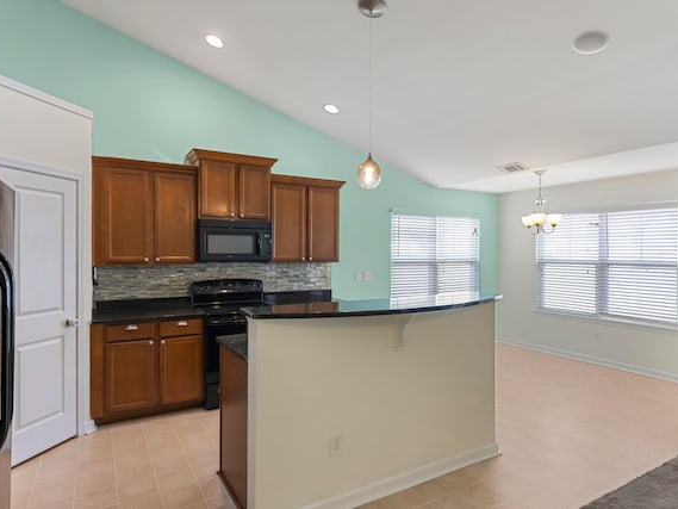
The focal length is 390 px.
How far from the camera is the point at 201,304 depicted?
4.10 m

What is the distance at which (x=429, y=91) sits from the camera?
142 inches

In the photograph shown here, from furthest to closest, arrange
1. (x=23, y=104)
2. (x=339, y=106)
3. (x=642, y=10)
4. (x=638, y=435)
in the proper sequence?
(x=339, y=106), (x=638, y=435), (x=23, y=104), (x=642, y=10)

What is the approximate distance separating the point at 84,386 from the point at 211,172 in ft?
7.30

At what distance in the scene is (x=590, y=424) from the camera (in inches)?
138

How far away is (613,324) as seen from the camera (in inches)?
210

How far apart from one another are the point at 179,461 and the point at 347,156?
3.96 m

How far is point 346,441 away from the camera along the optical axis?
2.30 meters

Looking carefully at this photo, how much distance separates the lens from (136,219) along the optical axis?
145 inches

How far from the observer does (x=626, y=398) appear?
4162mm

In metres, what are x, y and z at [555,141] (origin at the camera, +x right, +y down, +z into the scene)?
(2.16, -1.13, 3.95)

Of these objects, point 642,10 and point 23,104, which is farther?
point 23,104

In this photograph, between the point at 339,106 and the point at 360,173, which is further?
the point at 339,106

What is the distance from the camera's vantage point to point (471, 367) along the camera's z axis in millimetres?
2850

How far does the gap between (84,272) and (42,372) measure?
824 mm

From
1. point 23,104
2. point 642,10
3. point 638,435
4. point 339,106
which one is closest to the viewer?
point 642,10

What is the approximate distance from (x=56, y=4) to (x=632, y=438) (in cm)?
627

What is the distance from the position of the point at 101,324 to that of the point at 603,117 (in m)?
4.67

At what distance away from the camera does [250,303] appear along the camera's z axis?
434 cm

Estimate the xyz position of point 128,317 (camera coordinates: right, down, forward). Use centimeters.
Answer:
(-185, 55, 341)

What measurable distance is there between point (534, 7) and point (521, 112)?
4.07 ft

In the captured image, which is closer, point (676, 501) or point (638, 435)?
point (676, 501)

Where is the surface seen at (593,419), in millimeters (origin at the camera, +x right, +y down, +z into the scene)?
(2329, 1503, 3639)
